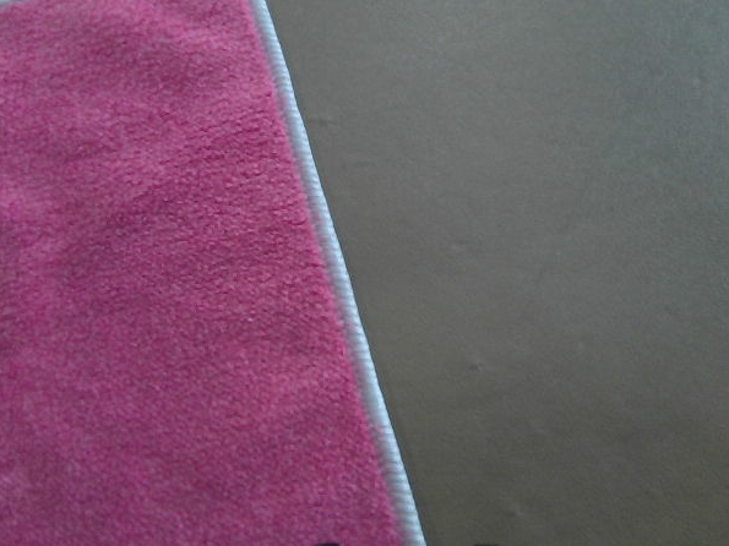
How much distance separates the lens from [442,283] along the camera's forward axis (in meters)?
0.17

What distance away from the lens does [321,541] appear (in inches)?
6.14

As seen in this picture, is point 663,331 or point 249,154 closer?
point 663,331

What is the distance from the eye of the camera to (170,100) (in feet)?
0.63

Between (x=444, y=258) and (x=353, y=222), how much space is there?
31mm

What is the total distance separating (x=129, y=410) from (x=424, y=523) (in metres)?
0.09

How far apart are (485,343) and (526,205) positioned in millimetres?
45

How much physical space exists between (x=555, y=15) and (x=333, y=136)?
0.274ft

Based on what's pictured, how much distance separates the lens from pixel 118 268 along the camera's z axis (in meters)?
0.18

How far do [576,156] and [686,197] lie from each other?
1.34 inches

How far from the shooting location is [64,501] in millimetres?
167

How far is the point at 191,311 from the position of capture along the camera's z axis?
0.17 metres

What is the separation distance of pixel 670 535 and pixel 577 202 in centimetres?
9.5

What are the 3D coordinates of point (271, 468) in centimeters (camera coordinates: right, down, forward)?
(-2.7, 5.6, 16.2)

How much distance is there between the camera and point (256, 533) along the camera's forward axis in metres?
0.16

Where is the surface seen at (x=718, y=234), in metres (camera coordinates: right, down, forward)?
(0.103, -0.011, 0.166)

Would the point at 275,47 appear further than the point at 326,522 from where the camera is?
Yes

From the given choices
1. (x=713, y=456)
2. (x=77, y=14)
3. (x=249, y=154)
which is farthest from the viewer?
(x=77, y=14)

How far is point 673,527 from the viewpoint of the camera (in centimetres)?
15.0

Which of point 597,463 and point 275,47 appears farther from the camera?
point 275,47

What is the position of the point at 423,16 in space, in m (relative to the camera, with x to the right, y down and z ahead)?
(0.020, -0.087, 0.193)

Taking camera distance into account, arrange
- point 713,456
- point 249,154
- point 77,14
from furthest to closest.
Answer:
point 77,14 → point 249,154 → point 713,456

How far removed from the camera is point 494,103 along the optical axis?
0.18 meters
